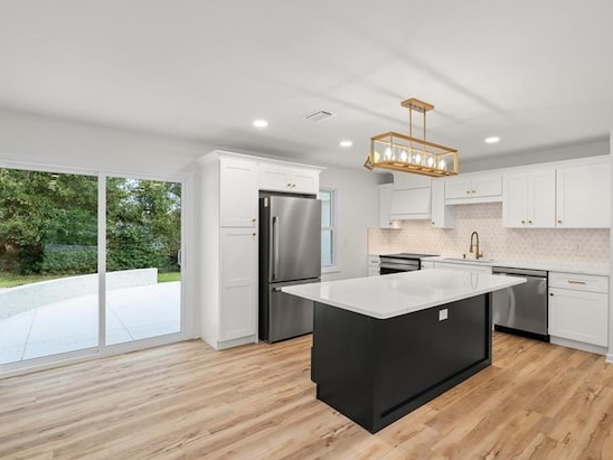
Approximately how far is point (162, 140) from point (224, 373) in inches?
107

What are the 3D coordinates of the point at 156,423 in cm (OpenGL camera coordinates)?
(-108, -139, -252)

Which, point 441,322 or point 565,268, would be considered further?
point 565,268

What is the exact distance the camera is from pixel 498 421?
2.51 m

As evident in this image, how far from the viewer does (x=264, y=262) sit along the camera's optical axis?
434 centimetres

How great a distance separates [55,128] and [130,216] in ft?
3.69

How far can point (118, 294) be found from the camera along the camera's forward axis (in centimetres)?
399

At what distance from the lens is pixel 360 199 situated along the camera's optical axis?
6.31 meters

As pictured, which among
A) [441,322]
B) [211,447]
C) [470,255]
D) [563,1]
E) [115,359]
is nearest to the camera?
[563,1]

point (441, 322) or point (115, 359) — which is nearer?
point (441, 322)

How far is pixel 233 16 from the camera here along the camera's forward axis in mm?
1823

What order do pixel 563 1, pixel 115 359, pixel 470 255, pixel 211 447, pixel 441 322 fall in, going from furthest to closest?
1. pixel 470 255
2. pixel 115 359
3. pixel 441 322
4. pixel 211 447
5. pixel 563 1

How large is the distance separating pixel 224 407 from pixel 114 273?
216 cm

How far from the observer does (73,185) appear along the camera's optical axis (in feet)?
12.1

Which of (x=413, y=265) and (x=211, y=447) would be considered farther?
(x=413, y=265)

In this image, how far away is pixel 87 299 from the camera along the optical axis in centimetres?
381

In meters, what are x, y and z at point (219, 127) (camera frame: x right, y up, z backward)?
(-0.93, 1.10, -3.74)

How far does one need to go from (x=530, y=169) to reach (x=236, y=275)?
4.01 metres

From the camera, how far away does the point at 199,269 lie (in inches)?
175

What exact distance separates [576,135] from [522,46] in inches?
106

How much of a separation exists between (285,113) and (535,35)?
78.8 inches

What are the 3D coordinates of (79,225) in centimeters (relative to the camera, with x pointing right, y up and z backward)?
(-243, 5, -375)

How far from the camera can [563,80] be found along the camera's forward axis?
2.51m
